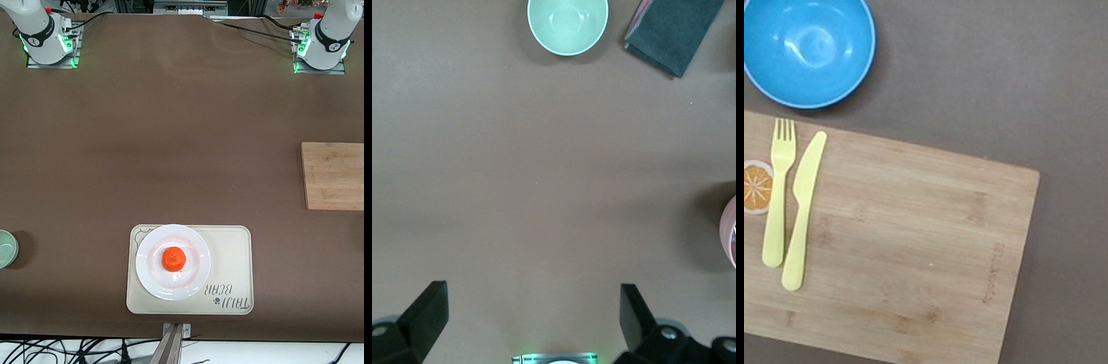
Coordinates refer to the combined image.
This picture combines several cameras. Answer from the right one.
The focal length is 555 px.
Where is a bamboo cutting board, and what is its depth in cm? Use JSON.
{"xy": [868, 244], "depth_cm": 59.3}
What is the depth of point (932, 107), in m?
0.592
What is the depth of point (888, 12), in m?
0.584
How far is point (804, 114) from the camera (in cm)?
59.2
